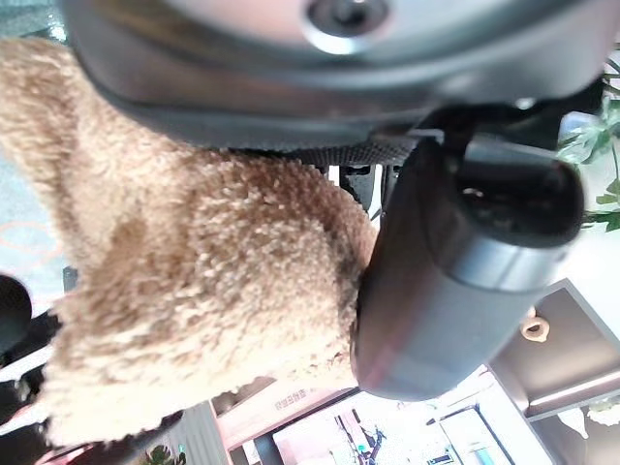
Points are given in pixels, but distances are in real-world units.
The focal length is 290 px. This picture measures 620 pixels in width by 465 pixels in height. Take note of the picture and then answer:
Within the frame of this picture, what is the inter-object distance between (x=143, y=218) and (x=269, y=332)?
0.135ft

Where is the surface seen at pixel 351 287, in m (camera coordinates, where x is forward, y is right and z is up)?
(0.082, 0.008, -0.012)

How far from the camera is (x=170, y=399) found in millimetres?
68

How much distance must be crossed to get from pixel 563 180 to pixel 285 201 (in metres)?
0.06

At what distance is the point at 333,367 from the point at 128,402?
0.173 feet

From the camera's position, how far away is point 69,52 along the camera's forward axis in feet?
0.22

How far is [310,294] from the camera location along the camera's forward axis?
3.00 inches

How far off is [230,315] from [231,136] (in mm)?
39

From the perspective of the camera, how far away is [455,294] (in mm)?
60

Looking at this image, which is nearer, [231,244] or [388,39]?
[388,39]

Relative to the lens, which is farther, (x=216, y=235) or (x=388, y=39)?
(x=216, y=235)

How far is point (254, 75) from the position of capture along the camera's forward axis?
0.05m

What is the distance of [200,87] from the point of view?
5.2cm

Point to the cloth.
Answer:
(195, 292)

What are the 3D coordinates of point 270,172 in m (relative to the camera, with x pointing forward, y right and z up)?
(0.073, -0.013, 0.018)

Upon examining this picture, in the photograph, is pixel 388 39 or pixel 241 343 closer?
pixel 388 39

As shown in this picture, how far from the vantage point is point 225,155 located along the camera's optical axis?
2.71 inches

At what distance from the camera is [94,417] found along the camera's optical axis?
0.205ft
